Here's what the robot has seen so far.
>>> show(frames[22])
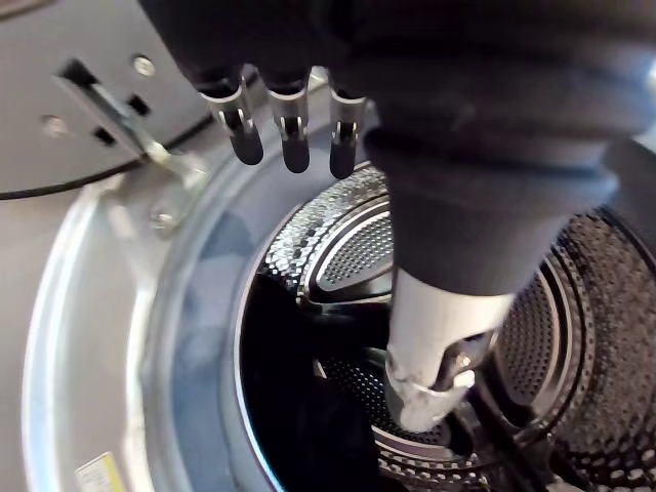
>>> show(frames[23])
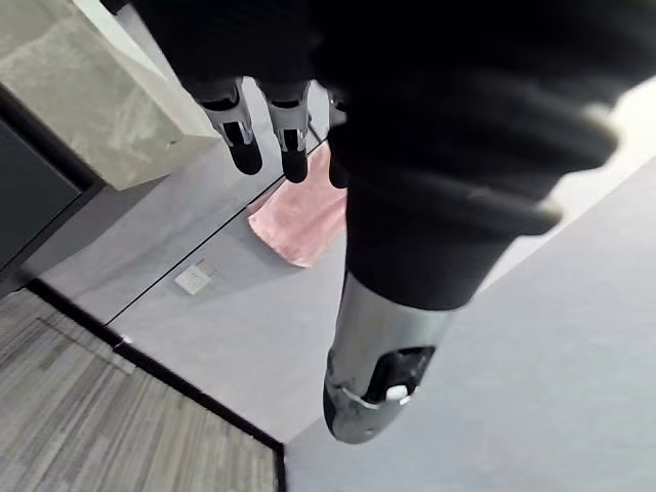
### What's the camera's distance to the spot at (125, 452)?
84.3 centimetres

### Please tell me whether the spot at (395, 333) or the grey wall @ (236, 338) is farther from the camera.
The grey wall @ (236, 338)

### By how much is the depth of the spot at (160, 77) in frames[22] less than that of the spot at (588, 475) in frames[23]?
53.3 centimetres

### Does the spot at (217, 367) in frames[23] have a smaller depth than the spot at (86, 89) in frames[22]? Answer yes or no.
No

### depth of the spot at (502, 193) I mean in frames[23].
7.2 centimetres

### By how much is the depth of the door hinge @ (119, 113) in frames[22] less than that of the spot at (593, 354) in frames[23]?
67.9 centimetres

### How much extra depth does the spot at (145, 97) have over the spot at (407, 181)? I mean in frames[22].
8.8 centimetres

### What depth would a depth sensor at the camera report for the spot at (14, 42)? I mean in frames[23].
37.8 centimetres

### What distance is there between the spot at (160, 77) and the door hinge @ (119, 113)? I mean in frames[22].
2.5 centimetres

